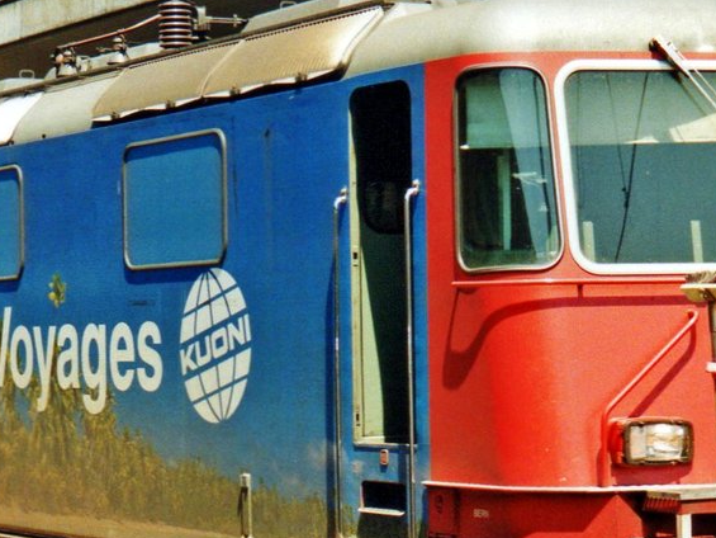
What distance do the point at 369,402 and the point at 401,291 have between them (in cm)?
53

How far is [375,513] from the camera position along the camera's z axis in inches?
305

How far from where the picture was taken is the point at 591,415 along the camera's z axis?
23.4ft

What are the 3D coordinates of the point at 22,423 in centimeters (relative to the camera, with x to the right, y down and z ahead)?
(-193, 89, 1024)

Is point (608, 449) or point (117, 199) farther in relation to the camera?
point (117, 199)

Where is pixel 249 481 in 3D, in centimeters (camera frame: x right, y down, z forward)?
(-52, 102, 851)

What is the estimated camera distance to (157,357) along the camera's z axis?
9122 mm

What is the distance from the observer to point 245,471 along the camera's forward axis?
854 cm

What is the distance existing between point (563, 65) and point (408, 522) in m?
2.03

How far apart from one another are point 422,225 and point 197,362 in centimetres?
178

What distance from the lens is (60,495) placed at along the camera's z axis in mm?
9951

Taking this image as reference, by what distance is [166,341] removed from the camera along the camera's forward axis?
29.7 feet

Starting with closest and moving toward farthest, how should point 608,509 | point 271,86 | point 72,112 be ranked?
point 608,509 < point 271,86 < point 72,112

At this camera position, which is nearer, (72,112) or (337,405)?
(337,405)

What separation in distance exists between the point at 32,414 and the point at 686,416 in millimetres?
4341

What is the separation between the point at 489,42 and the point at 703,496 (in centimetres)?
205

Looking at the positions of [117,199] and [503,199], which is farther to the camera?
[117,199]

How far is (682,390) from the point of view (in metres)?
7.25

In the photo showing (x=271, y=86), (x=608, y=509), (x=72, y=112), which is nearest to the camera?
(x=608, y=509)

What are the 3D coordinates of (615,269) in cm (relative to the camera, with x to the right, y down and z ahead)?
(105, 0, 728)

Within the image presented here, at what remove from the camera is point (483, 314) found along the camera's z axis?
7346 millimetres

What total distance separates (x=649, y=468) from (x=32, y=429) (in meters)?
4.31

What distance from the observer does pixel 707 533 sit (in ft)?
23.4
